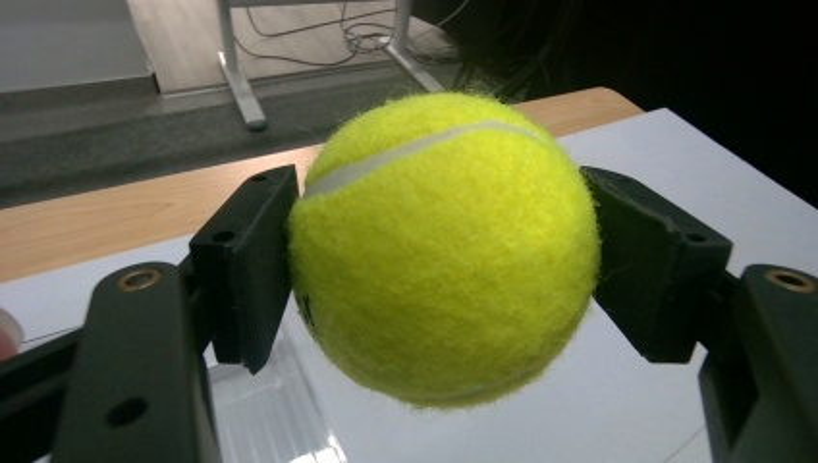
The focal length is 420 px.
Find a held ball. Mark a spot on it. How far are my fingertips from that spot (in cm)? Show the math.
Where the fingertips would meet: at (427, 213), depth ≈ 10.8 cm
Held ball: at (442, 245), depth ≈ 7.4 cm
Forward = object depth - fingertip depth = 7.4 - 10.8 = -3.4 cm
Right of the fingertips ≈ 0.1 cm
Down from the fingertips ≈ 0.7 cm
Total distance = sqrt(forward^2 + right^2 + down^2) = sqrt((-3.4)^2 + 0.1^2 + 0.7^2) = 3.5 cm
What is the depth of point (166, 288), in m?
0.07
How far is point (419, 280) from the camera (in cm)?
7.5
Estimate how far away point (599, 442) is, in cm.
27.0
